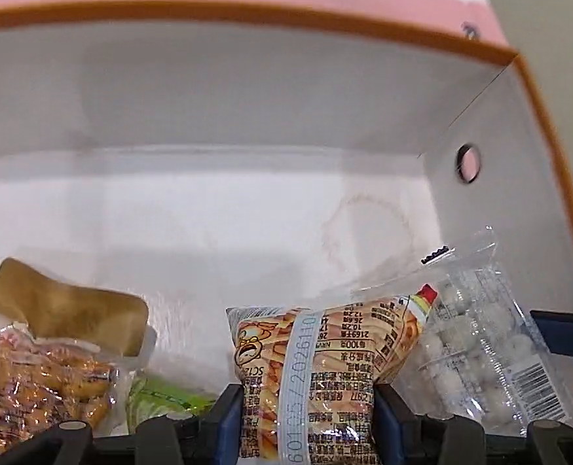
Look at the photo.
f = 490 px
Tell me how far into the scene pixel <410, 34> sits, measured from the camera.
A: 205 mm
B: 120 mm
A
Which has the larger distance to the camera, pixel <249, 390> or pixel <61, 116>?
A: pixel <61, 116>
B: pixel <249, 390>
A
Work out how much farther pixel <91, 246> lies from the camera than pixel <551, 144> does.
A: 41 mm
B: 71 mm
A
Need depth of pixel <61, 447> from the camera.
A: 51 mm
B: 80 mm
B
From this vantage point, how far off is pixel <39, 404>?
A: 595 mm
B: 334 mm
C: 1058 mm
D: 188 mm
D
